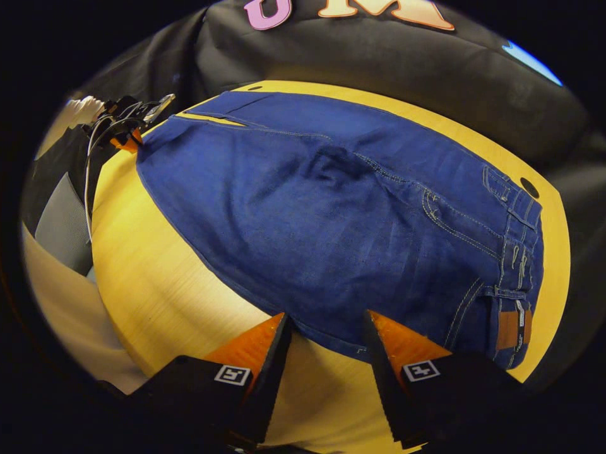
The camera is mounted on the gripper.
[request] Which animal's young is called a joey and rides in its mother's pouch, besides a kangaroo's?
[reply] A koala's young is also called a joey and rides in its mother's pouch.
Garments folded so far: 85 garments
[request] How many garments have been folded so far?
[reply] So far, 85 garments have been folded.
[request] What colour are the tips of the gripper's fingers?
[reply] The fingertips are orange.
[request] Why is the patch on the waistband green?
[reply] It isn't green; it's brown.
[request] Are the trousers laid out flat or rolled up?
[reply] They are laid out flat, with a few wrinkles.
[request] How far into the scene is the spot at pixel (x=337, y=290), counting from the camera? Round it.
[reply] 0.14 m
